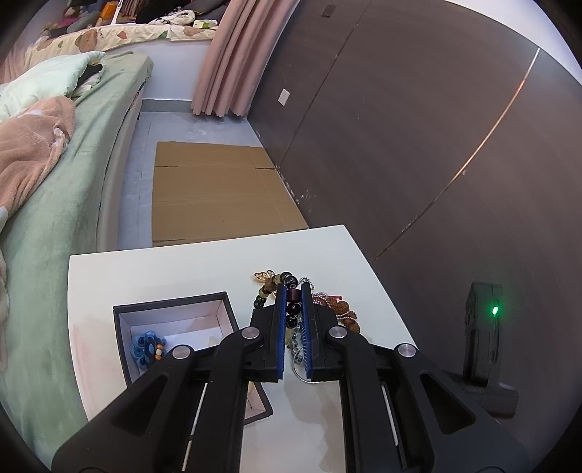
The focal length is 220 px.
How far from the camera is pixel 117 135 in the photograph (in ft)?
1.803

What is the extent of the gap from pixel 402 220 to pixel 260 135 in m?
1.135

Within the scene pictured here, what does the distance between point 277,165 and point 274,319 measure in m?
1.259

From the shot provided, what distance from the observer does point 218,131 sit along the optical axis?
1.332 metres

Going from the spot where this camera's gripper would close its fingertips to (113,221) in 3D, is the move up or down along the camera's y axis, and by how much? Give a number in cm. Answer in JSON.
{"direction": "up", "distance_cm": 6.9}

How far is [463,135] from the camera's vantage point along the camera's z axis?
0.454 meters

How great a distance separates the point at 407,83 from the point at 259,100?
3.775ft

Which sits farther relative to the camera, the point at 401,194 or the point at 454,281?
the point at 401,194

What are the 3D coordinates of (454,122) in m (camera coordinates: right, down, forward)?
(0.483, -0.328, 0.467)

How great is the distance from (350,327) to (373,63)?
919 millimetres

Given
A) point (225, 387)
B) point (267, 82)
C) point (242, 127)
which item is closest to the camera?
point (225, 387)

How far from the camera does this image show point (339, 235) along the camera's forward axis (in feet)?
1.289

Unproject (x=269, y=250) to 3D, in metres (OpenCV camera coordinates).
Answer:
(-0.031, 0.024, 0.313)

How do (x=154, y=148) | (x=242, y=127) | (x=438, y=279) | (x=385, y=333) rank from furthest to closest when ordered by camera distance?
1. (x=242, y=127)
2. (x=154, y=148)
3. (x=438, y=279)
4. (x=385, y=333)

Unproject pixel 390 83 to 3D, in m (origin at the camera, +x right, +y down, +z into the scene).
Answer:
(0.359, -0.544, 0.616)

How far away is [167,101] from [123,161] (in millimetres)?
892

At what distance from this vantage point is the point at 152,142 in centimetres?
101.7

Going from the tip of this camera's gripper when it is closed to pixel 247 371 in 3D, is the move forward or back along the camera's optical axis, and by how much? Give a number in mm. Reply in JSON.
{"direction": "back", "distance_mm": 68}

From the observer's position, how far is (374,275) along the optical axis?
0.362 meters

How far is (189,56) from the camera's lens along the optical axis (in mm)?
1015

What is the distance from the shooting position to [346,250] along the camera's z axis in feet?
1.226

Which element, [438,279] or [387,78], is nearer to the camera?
[438,279]

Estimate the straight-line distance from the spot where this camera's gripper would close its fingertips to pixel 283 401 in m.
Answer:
0.155

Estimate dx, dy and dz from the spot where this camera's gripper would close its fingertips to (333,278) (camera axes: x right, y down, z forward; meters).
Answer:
(0.064, 0.033, 0.195)

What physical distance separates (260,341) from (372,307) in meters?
0.289

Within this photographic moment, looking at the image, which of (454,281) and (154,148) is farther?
(154,148)

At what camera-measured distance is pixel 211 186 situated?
98.9 centimetres
